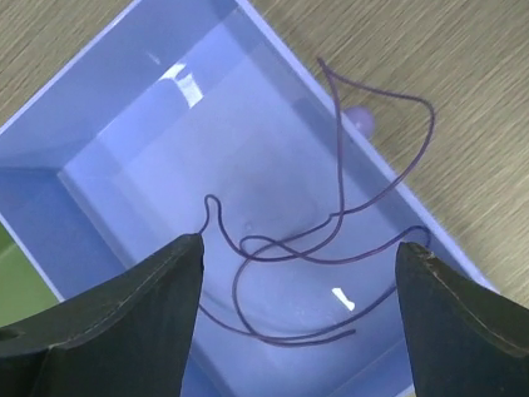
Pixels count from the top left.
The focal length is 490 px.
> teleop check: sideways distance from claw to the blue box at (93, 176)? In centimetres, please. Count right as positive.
-13.4
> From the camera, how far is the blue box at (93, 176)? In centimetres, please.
31.2
